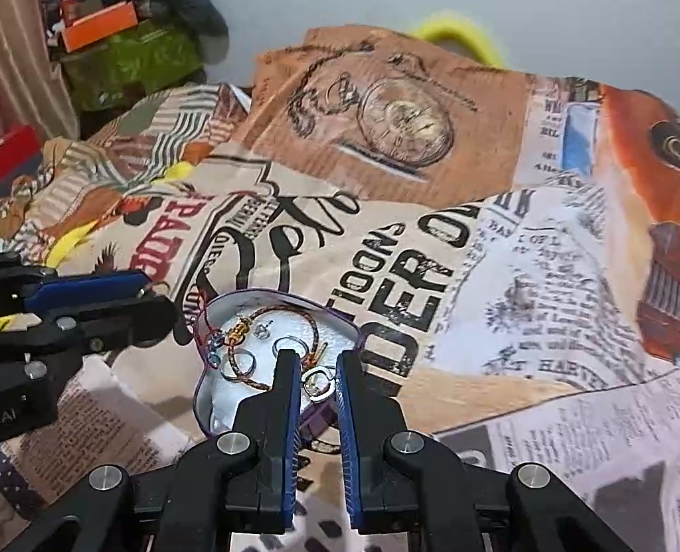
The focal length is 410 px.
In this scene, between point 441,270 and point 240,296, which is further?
point 441,270

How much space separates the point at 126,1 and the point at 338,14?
0.764 metres

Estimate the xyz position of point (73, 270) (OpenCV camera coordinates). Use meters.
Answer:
(-0.243, -0.004, 0.319)

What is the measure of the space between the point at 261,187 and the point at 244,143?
70 millimetres

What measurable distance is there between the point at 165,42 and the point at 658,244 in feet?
5.385

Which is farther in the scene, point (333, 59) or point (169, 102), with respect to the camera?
point (169, 102)

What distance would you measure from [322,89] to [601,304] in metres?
0.412

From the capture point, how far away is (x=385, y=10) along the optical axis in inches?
45.02

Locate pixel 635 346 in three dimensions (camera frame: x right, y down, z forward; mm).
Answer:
(200, 49, 222)

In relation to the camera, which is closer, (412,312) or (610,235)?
(412,312)

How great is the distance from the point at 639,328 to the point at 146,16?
1.631 m

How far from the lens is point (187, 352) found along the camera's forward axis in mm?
262

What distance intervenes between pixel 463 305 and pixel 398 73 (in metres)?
0.393

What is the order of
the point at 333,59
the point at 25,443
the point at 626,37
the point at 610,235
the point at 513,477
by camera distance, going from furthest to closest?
the point at 626,37
the point at 333,59
the point at 610,235
the point at 25,443
the point at 513,477

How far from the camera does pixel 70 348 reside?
0.359ft

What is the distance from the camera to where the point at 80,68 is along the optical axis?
1.220 meters

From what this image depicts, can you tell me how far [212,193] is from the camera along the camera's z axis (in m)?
0.454

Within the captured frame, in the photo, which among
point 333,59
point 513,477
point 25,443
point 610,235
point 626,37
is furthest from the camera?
point 626,37

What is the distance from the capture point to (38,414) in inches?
3.33

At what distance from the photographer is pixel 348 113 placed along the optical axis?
488mm

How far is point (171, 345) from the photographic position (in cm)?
26.5

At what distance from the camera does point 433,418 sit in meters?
0.199

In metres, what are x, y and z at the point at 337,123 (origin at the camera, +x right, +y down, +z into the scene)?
(-0.002, -0.188, 0.484)
